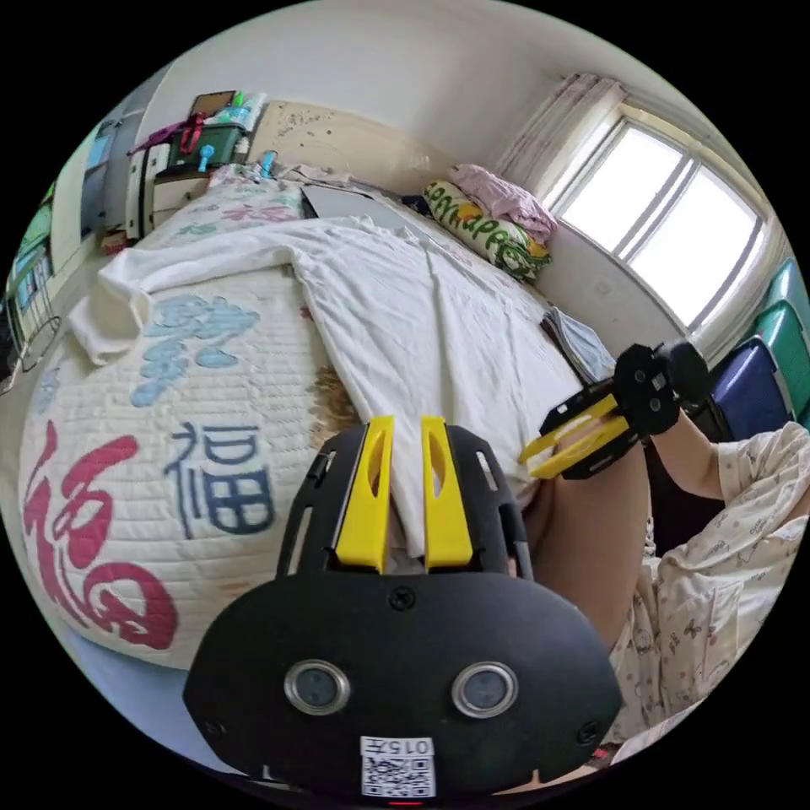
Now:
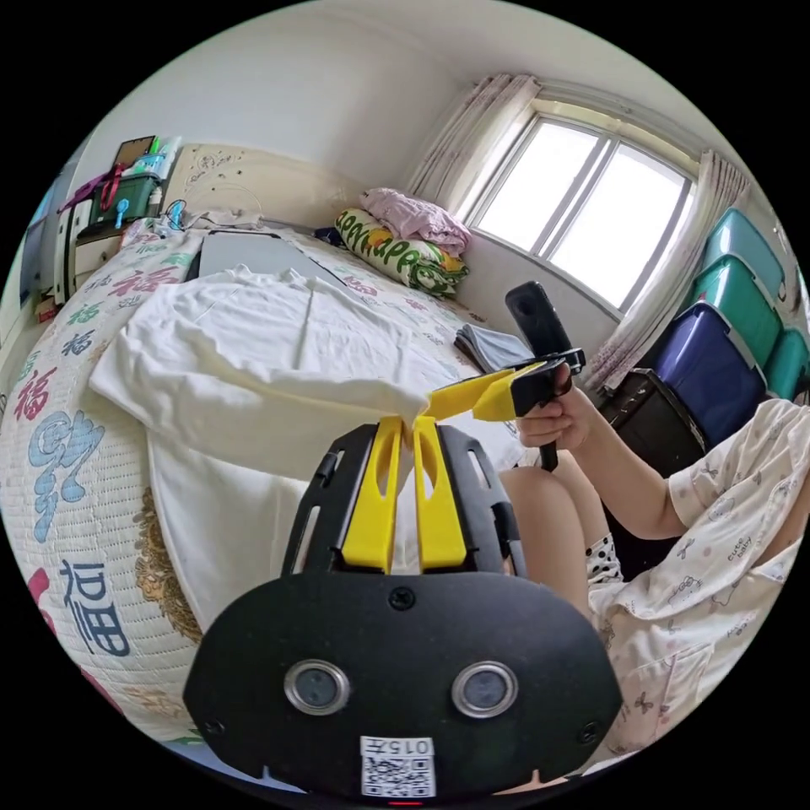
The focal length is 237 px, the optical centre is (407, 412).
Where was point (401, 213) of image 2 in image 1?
[493, 192]
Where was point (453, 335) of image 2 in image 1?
[539, 316]
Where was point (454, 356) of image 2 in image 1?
[541, 335]
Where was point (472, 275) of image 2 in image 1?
[553, 264]
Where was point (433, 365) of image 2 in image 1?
[531, 337]
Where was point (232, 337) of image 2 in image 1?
[380, 271]
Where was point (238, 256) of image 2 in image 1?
[347, 207]
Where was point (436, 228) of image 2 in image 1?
[526, 212]
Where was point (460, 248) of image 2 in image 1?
[545, 236]
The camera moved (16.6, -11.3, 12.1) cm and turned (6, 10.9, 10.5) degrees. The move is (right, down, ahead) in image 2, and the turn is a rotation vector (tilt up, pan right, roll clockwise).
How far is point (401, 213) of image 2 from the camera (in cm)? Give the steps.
In image 1: (493, 192)
Lens distortion: too large to triangulate
Estimated depth ≈ 171.7 cm
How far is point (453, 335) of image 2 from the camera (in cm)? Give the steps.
In image 1: (539, 316)
Lens distortion: too large to triangulate
Estimated depth ≈ 133.2 cm
